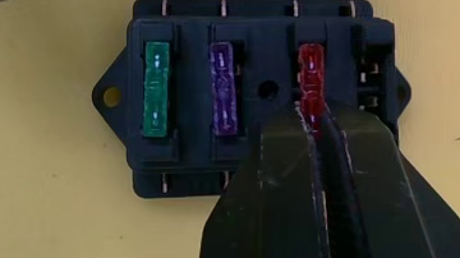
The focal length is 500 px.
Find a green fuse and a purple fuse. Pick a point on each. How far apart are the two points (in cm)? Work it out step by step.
Green fuse: at (157, 53), depth: about 11.3 cm
Purple fuse: at (225, 120), depth: about 11.1 cm
Gap across the image: about 2.1 cm
Depth gap = 11.3 - 11.1 = 0.2 cm
Total distance = sqrt(gap across the image^2 + depth gap^2) = sqrt(2.1^2 + 0.2^2) = 2.1 cm
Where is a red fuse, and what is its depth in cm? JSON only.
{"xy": [311, 53], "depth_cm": 11.2}
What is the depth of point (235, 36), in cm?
11.7
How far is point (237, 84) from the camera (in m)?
0.115
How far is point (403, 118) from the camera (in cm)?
14.2
